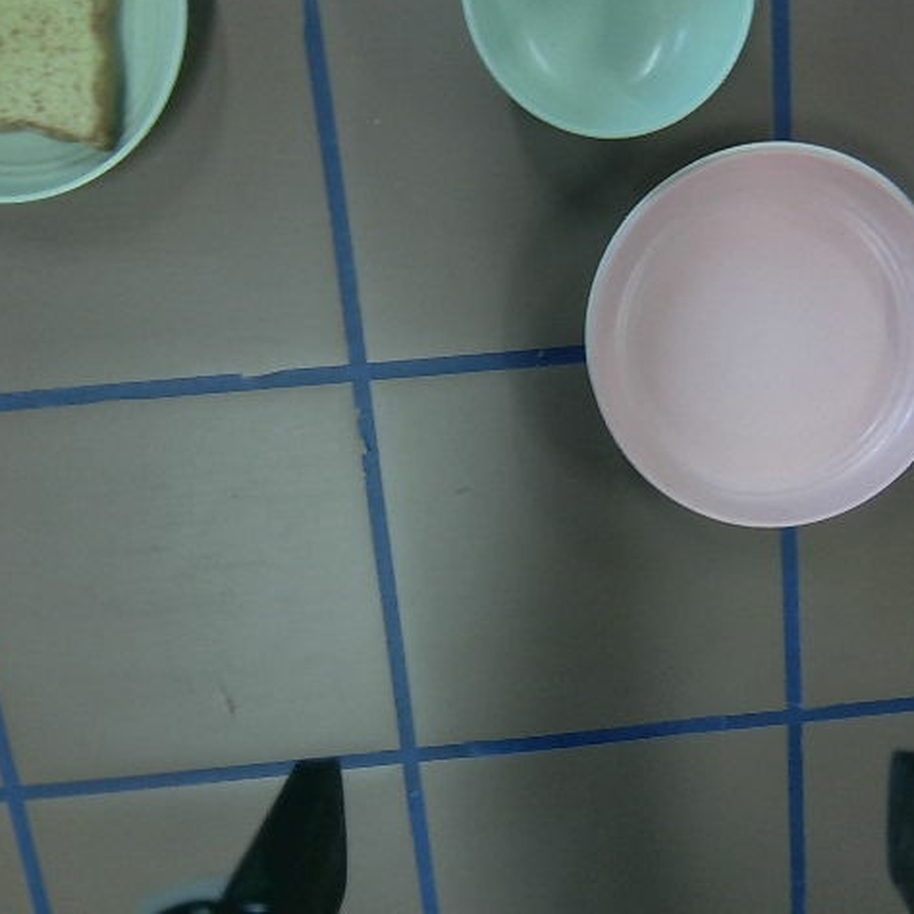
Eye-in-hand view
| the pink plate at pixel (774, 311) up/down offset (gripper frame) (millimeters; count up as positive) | 99 |
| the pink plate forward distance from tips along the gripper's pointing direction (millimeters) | 358 |
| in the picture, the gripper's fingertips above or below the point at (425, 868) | above |
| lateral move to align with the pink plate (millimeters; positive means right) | 116 |
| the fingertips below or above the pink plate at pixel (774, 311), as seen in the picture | below |
